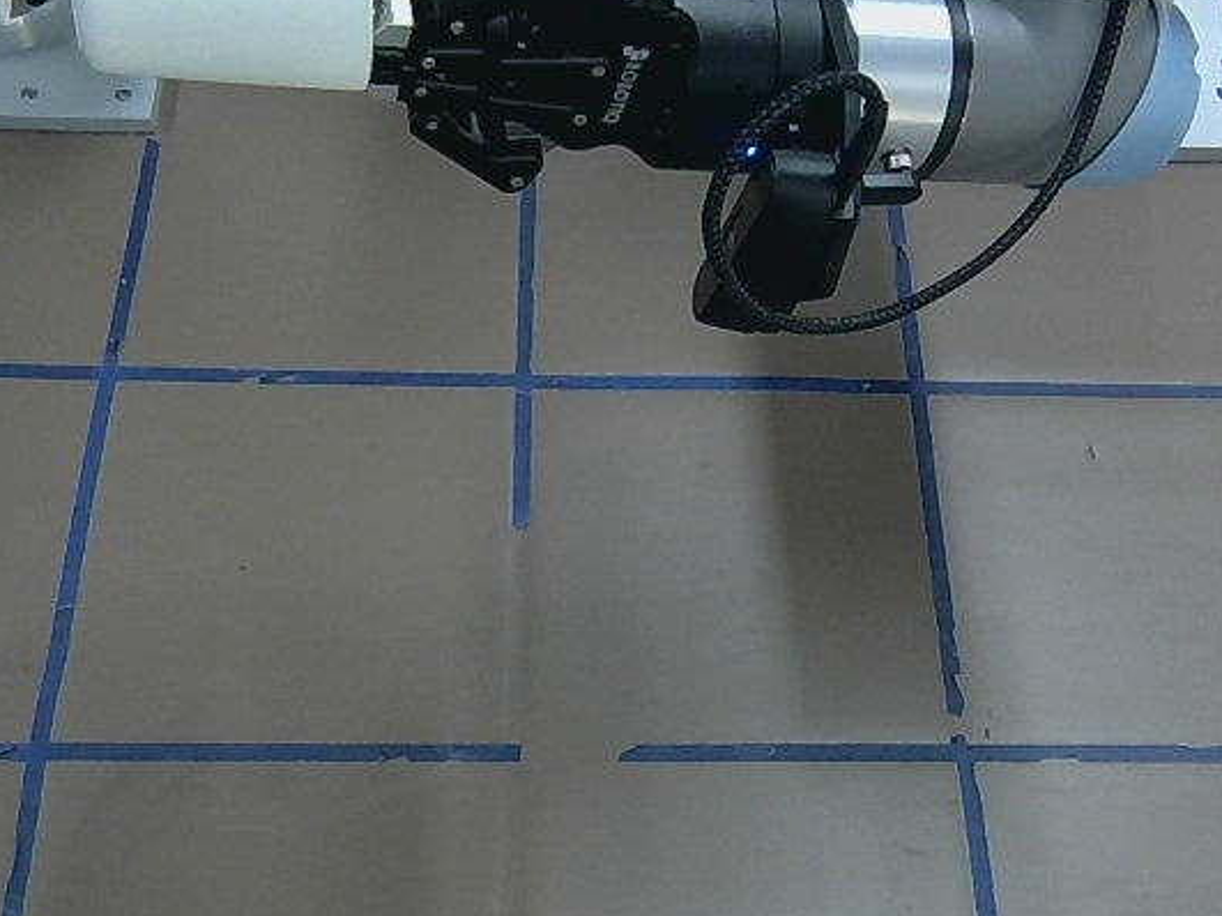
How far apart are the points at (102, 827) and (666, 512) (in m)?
0.350
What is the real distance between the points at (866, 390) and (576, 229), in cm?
21.4
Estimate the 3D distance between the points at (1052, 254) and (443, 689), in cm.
48.8
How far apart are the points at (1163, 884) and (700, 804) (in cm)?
24.3
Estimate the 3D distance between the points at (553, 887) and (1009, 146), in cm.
43.8
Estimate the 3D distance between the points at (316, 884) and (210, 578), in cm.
19.2
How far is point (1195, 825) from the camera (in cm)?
85.0
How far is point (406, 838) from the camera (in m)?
0.826
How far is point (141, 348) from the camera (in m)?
0.968
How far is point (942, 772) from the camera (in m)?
0.859
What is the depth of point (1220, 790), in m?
0.861
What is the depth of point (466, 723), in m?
0.860
